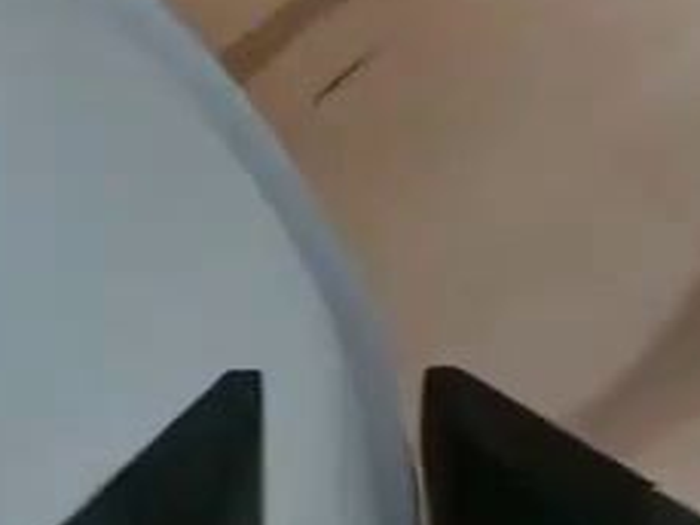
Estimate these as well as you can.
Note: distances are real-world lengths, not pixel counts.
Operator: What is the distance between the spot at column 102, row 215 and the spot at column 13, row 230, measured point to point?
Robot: 1.4 cm
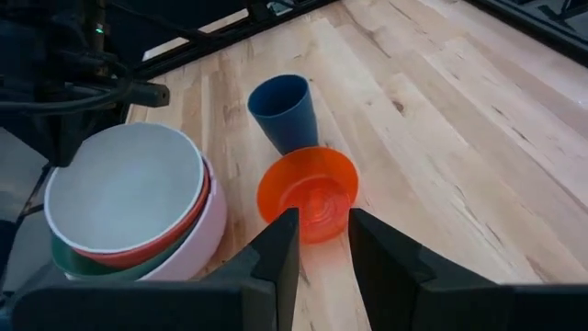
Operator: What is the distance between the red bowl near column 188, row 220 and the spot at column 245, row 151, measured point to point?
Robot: 20.2 cm
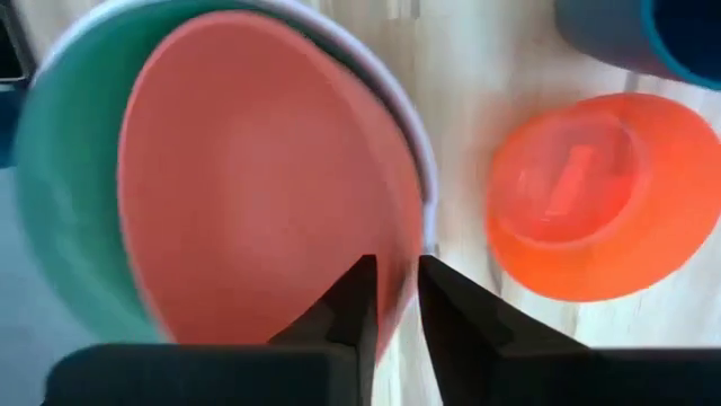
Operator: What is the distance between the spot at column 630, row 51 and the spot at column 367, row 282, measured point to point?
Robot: 13.1 cm
